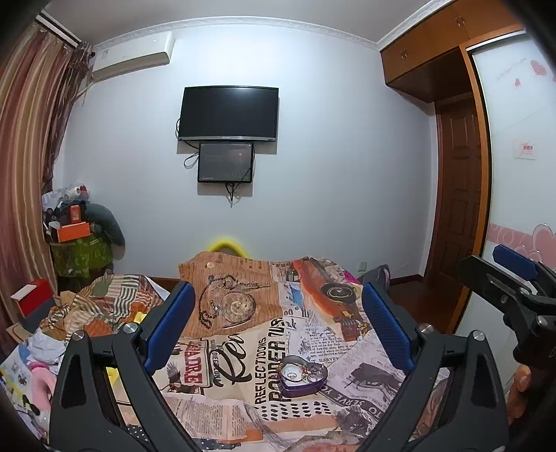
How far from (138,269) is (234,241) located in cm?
90.8

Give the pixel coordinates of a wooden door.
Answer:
(455,209)

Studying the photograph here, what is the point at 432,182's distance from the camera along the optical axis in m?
1.85

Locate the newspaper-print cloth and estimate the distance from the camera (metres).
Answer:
(243, 400), 0.294 metres

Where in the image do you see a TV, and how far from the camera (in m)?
(228, 113), 1.370 m

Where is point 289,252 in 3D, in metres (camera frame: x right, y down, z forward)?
(0.087, 0.231, 1.720)

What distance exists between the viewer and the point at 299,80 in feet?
4.83

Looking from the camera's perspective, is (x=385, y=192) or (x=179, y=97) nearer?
(x=179, y=97)

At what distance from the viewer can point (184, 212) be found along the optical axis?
1.52 m

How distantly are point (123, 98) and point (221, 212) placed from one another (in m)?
1.39

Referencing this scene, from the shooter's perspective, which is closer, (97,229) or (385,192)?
(97,229)

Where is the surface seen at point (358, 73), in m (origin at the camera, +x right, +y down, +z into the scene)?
(0.738, -1.401, 1.528)

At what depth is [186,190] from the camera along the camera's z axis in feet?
4.89

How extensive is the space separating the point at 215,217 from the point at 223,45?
1.50 meters

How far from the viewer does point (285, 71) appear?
56.66 inches

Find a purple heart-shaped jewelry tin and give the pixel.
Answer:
[303, 377]

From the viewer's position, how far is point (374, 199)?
5.803ft

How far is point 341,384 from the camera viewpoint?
0.33m

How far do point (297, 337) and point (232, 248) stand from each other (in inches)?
46.93

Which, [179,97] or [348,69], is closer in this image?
[179,97]

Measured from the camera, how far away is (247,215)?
1.61m
